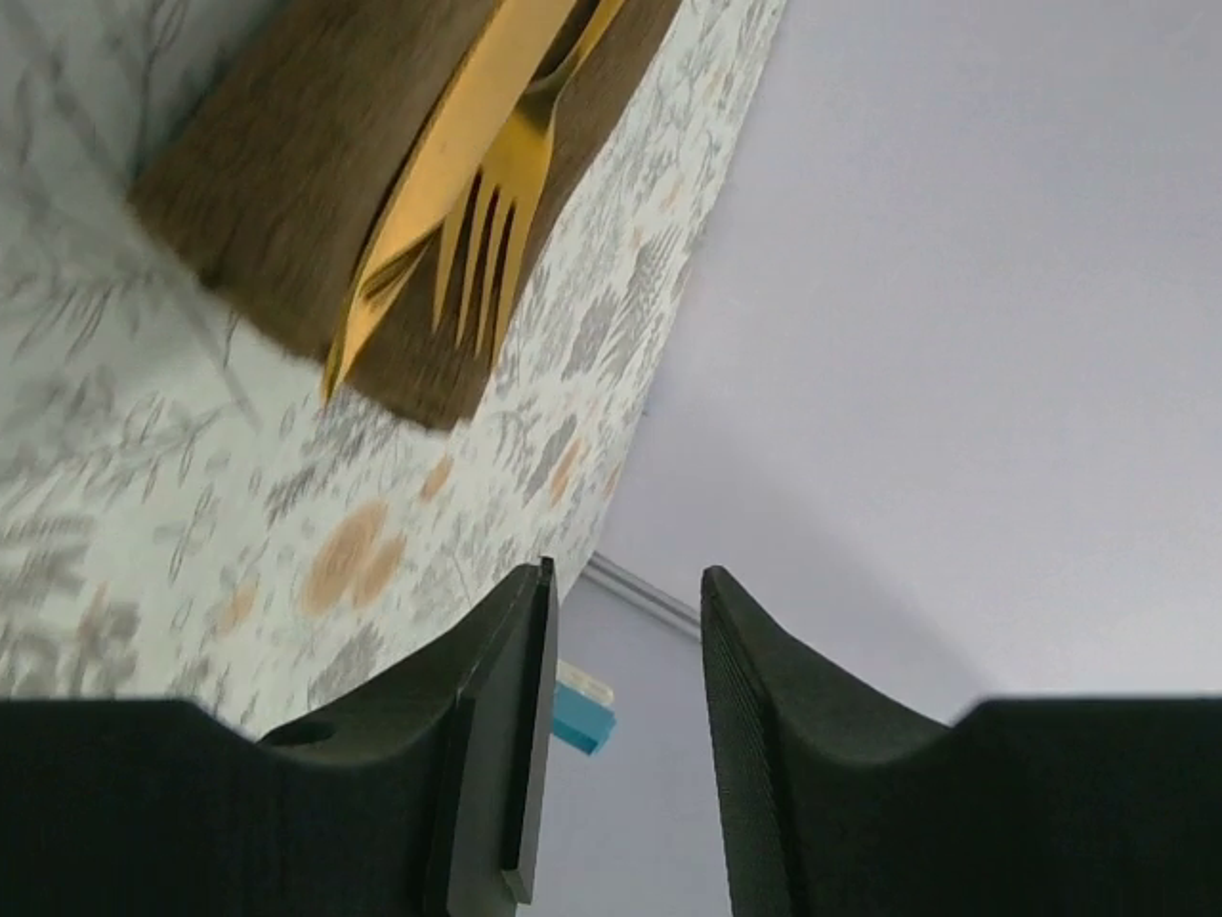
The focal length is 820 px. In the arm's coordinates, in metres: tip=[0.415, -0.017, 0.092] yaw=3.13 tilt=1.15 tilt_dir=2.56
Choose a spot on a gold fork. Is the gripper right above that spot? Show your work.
Gold fork: at (497, 201)
Going straight down, the gripper lands at: (247, 368)
Gap right in the image ≈ 0.052 m
Gap up in the image ≈ 0.003 m
Image right, in the arm's axes = (cos(yaw), sin(yaw)) = (cos(3.13), sin(3.13)) = (-1.000, 0.012)
Image up, in the arm's axes = (-sin(yaw), cos(yaw)) = (-0.012, -1.000)
Move = gap right · image right + gap up · image up = 0.052 · (-1.000, 0.012) + 0.003 · (-0.012, -1.000) = (-0.052, -0.002) m
New position = tip + move = (0.415, -0.017) + (-0.052, -0.002) = (0.363, -0.019) m
Length of the move = √((-0.052)² + (-0.002)²) = 0.052 m
Lined up (within 0.02 m)? 0.052 ≥ 0.02, so no
